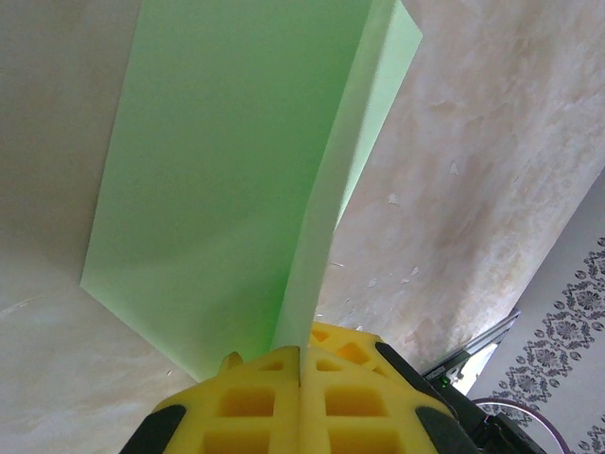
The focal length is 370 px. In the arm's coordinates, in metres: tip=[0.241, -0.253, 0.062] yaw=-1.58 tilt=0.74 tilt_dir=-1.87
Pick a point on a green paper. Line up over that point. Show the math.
Green paper: at (232, 99)
Going straight down, the gripper lands at: (204, 267)
Error right in the picture ≈ 0.018 m
Error up in the picture ≈ 0.051 m
Picture right, in the arm's axes = (cos(yaw), sin(yaw)) = (cos(-1.58), sin(-1.58)) = (-0.009, -1.000)
Picture up, in the arm's axes = (-sin(yaw), cos(yaw)) = (1.000, -0.009)
Move = error right × picture right + error up × picture up = 0.018 × (-0.009, -1.000) + 0.051 × (1.000, -0.009) = (0.051, -0.018) m
New position = tip + move = (0.241, -0.253) + (0.051, -0.018) = (0.292, -0.271) m
Distance to move = √(0.051² + (-0.018)²) = 0.054 m
Lined up before the move (within 0.02 m)? 0.054 ≥ 0.02, so no
